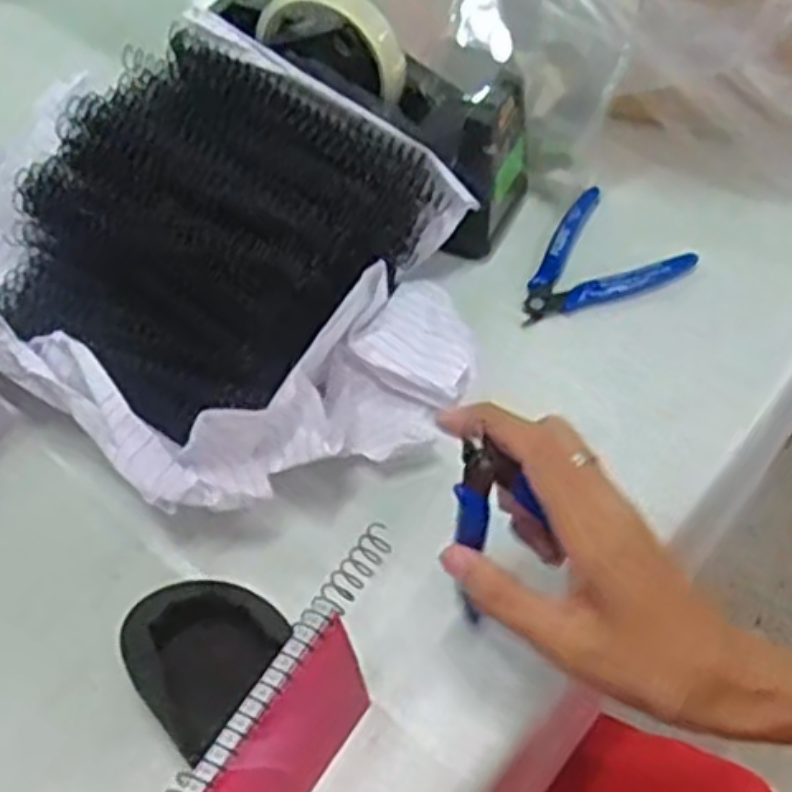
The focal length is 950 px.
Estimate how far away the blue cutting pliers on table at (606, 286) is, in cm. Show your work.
Edges: (599, 192), (523, 309)
Actual size ~ 8.7 cm
Apparent size = sqrt((599 - 523)**2 + (309 - 192)**2) = 140 px
Depth = focal length * actual size / apparent size = 950 * 8.7 / 140 = 59.0 cm
